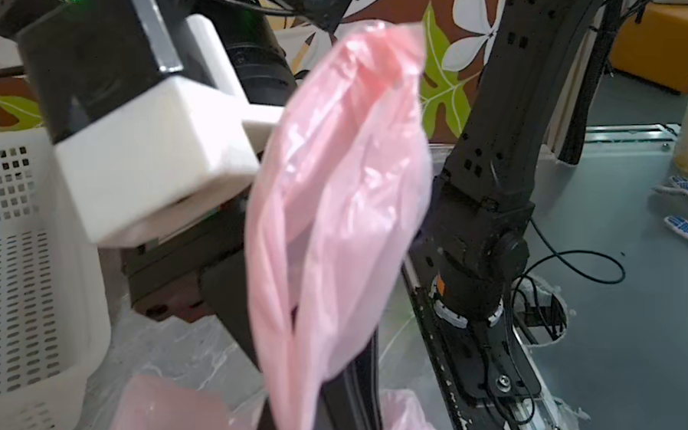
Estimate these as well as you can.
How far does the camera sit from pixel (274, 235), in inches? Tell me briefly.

The camera sees pixel (274, 235) at a depth of 3.3 in.

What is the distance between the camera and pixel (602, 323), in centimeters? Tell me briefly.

Relative to the camera, pixel (602, 323) sits at a depth of 57.9 cm.

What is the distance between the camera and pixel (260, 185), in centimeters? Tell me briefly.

Pixel (260, 185) lies at roughly 8.6 cm from the camera.

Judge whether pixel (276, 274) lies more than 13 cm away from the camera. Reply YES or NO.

NO

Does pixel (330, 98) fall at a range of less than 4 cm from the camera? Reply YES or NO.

NO

